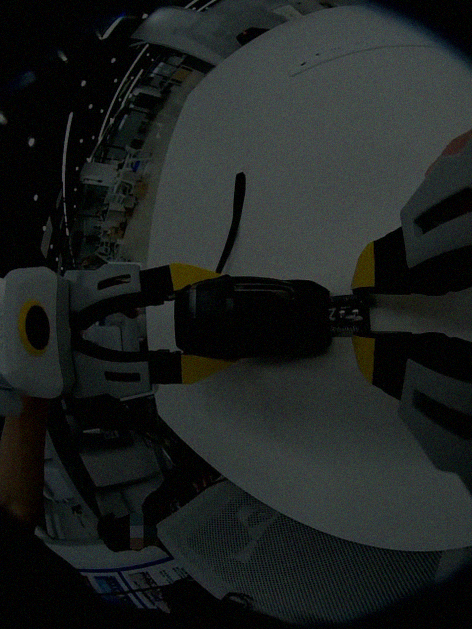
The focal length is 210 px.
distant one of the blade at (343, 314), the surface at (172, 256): The surface at (172, 256)
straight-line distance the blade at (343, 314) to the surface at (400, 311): 0.038 m
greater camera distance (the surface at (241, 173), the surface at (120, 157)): The surface at (120, 157)
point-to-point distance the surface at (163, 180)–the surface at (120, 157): 5.397 m
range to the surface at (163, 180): 0.437 m
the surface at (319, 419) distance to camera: 0.145 m
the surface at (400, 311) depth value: 0.105 m
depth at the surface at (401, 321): 0.105 m
